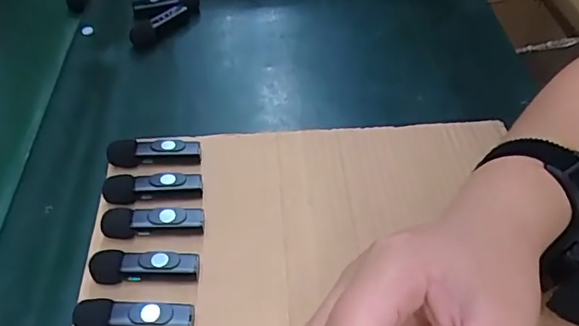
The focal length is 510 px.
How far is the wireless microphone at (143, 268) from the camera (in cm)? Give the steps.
Edge pixels: (88, 267), (199, 267)
Physical size across the line of sight ≈ 6.7 cm
Apparent size = 199 - 88 = 111 px
Distance = focal length · physical size / apparent size = 510 · 6.7 / 111 = 30.8 cm
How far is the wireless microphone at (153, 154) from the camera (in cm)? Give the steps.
Edge pixels: (106, 153), (200, 153)
Physical size across the line of sight ≈ 6.7 cm
Apparent size = 200 - 106 = 94 px
Distance = focal length · physical size / apparent size = 510 · 6.7 / 94 = 36.4 cm
